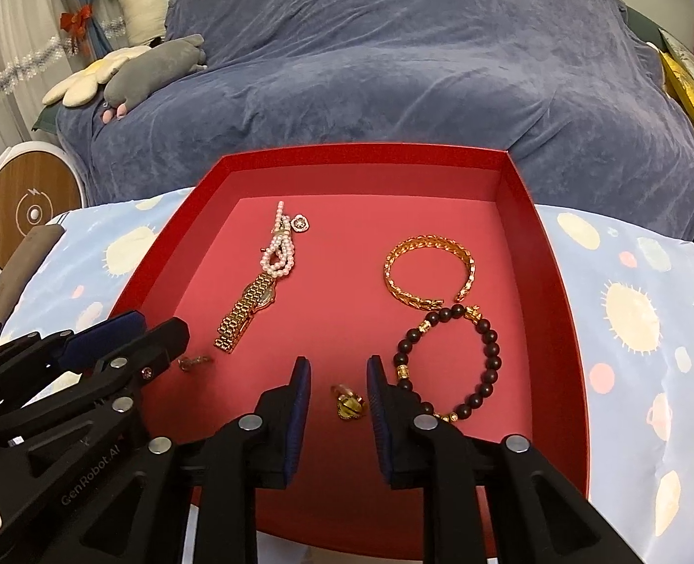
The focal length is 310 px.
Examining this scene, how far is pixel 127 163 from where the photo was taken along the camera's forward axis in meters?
0.730

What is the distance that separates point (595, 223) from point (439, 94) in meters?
0.450

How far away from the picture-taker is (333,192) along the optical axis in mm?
252

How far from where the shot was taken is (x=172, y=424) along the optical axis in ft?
0.470

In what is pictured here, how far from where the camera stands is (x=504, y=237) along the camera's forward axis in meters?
0.202

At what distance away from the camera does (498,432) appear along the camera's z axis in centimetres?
12.4

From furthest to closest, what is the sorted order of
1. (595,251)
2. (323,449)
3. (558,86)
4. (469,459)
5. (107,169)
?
(107,169)
(558,86)
(595,251)
(323,449)
(469,459)

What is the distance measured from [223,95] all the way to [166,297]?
668 millimetres

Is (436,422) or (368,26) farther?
(368,26)

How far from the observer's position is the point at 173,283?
194 mm

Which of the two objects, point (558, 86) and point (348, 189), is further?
point (558, 86)

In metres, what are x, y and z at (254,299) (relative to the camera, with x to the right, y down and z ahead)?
(-0.058, 0.011, 0.187)

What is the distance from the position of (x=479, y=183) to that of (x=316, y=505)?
242 mm

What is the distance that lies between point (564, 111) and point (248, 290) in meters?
0.721

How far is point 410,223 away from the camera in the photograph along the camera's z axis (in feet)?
0.727

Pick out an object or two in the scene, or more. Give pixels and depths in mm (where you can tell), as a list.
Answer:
- little gold ring (350, 403)
- red box (550, 281): 127 mm
- gold bangle (429, 273)
- dark bead bracelet (491, 355)

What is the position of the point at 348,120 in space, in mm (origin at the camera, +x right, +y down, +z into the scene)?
(5, -346, 588)

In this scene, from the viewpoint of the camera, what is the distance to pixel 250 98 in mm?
601
